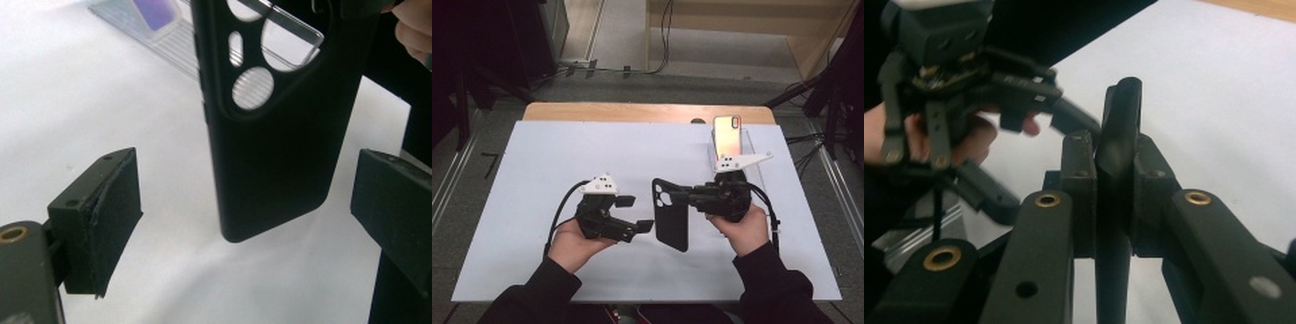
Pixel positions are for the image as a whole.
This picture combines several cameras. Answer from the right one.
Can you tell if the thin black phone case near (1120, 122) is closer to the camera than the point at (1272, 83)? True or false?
True.

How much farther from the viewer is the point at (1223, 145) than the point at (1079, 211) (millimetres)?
217 mm.

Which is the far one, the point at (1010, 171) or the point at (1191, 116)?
The point at (1010, 171).

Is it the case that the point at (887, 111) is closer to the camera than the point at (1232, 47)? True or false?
True.

